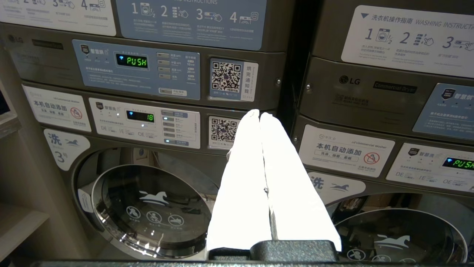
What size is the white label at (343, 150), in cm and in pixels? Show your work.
Real size: about 19.1 cm
Edge pixels: (301, 143), (386, 159)
Apparent size = sqrt((386 - 301)^2 + (159 - 143)^2) = 86 px
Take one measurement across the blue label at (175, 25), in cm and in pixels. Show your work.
Real size: about 28.1 cm
Edge pixels: (120, 25), (263, 25)
Apparent size = 263 - 120 = 143 px
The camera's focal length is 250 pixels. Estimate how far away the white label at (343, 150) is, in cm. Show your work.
Distance from the camera = focal length * real size / apparent size = 250 * 19.1 / 86 = 55.5 cm
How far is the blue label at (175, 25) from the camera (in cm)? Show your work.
Distance from the camera = focal length * real size / apparent size = 250 * 28.1 / 143 = 49.1 cm
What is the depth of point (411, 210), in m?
0.626
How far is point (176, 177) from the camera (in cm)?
70.5
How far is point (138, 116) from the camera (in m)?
0.590
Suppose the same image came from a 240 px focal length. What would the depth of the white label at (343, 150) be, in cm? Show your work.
Distance from the camera = focal length * real size / apparent size = 240 * 19.1 / 86 = 53.3 cm
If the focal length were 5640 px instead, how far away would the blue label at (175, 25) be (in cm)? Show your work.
Distance from the camera = focal length * real size / apparent size = 5640 * 28.1 / 143 = 1108.3 cm
